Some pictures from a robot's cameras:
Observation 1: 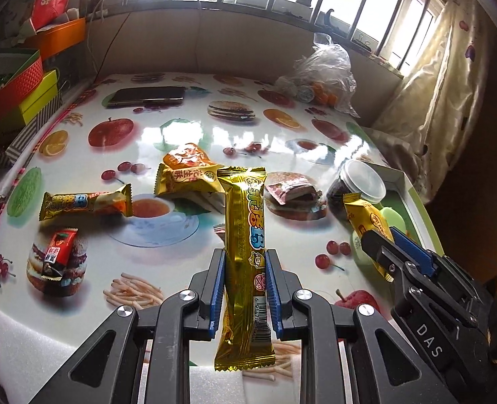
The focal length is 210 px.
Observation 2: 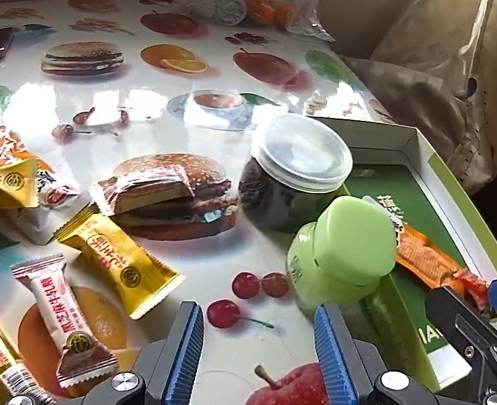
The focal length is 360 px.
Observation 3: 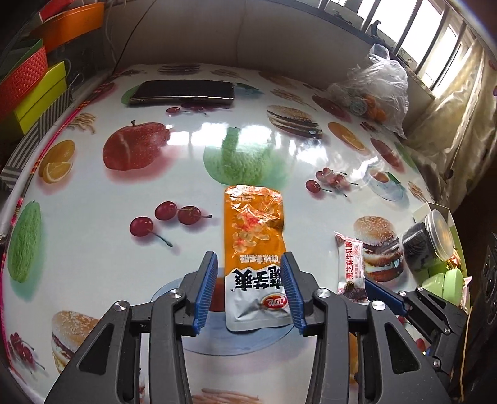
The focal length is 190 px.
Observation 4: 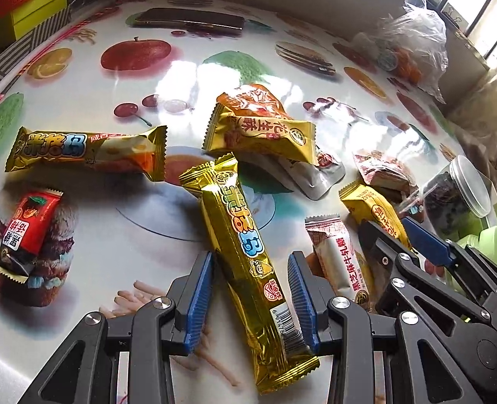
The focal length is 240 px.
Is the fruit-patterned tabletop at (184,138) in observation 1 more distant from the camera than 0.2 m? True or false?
true
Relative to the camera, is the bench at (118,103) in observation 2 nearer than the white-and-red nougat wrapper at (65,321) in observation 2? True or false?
false
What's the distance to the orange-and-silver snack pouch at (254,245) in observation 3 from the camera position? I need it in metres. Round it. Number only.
0.14
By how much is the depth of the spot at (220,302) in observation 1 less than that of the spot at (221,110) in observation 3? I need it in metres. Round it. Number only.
0.16
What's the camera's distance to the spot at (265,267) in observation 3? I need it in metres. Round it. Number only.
0.14
